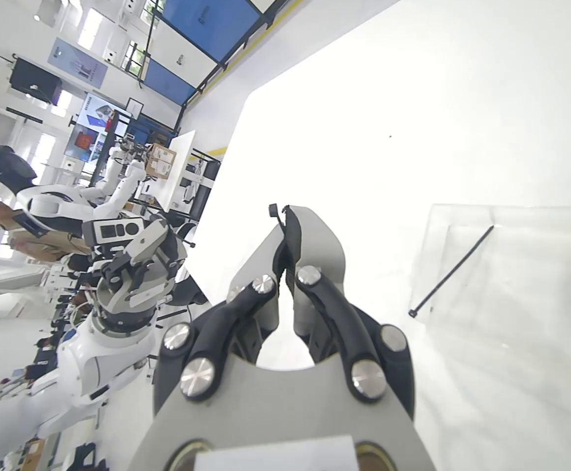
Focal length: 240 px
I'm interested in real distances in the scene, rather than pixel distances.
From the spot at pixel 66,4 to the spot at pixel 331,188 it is 627.7 cm.
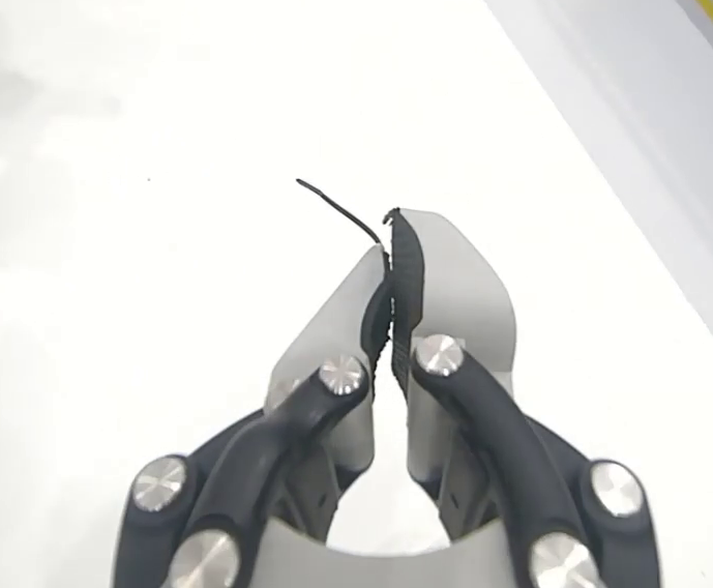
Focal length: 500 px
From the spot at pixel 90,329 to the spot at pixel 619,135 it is 147.3 cm.
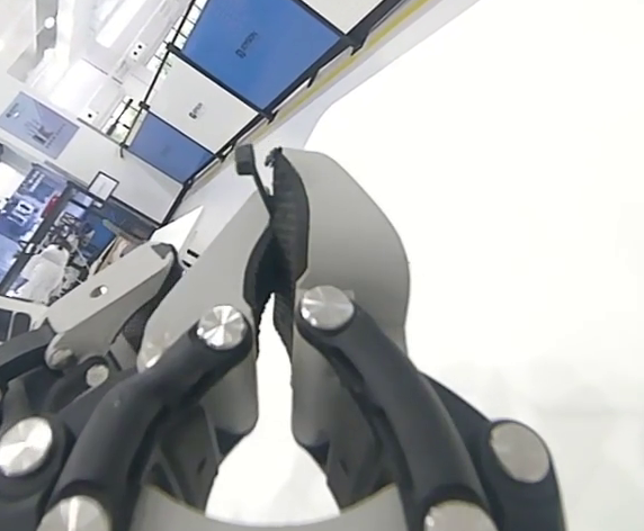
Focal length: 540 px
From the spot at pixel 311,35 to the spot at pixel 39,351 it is 322.3 cm.
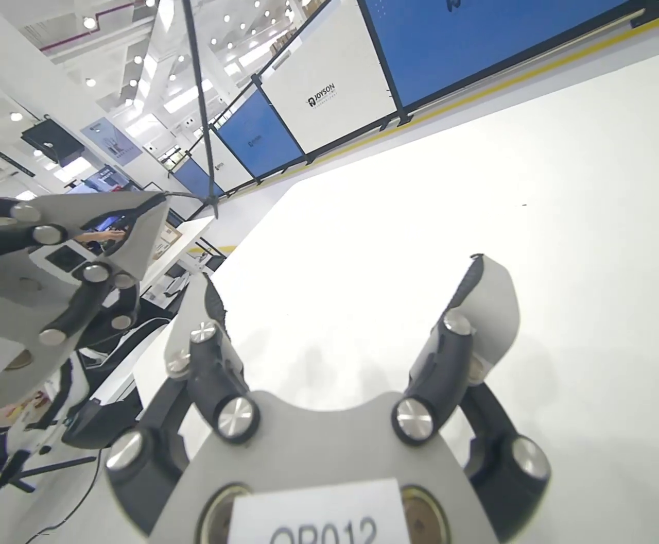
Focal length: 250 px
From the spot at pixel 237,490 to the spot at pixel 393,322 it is 18.1 cm.
